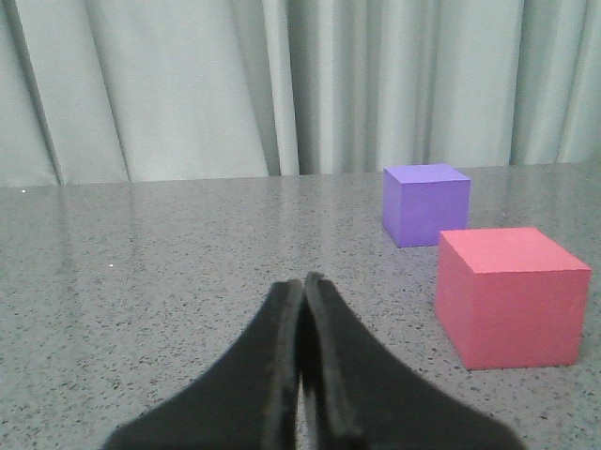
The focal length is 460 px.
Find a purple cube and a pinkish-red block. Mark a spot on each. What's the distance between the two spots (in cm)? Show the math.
Purple cube: at (426, 197), depth ~ 39.4 cm
Pinkish-red block: at (512, 290), depth ~ 23.6 cm
Gap in the image plane ~ 5.0 cm
Depth gap = 39.4 - 23.6 = 15.8 cm
Straight-line distance = sqrt(gap in the image plane**2 + depth gap**2) = sqrt(5.0**2 + 15.8**2) = 16.6 cm
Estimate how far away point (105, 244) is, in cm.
44.1
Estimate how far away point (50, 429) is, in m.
0.221
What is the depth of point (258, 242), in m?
0.432
